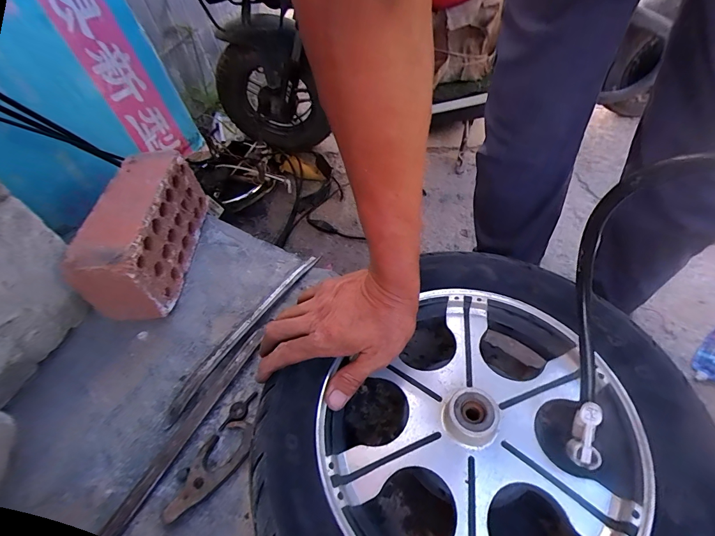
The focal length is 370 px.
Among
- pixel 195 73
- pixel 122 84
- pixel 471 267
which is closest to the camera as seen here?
pixel 471 267

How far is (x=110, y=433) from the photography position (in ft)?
1.333

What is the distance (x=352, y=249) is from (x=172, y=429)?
2.325ft

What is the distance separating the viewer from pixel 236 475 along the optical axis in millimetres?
370

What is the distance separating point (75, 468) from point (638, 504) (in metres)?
0.521

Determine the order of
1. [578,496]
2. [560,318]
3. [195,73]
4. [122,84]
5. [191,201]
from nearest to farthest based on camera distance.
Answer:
1. [578,496]
2. [560,318]
3. [191,201]
4. [122,84]
5. [195,73]

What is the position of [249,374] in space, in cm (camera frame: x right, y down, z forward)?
(-12.7, 12.6, 43.6)

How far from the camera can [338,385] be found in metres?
0.340

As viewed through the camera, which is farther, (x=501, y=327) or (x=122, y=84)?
(x=122, y=84)

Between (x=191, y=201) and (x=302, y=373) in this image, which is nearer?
(x=302, y=373)

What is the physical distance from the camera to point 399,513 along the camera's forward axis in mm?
339

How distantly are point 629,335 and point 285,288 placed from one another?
1.262ft

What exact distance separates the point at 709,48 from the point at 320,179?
0.999m

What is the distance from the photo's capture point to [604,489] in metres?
0.290

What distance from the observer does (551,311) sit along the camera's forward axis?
370 millimetres

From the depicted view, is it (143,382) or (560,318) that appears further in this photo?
(143,382)

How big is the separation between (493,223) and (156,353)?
0.608 m

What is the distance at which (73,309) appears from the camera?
0.480m

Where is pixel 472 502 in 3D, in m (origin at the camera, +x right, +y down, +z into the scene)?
(0.090, 0.184, 0.289)

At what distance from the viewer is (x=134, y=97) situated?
0.648 meters

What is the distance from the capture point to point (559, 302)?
0.371 m

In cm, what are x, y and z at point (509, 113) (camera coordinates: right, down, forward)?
(22.0, -22.3, 53.3)

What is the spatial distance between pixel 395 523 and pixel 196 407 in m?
0.238
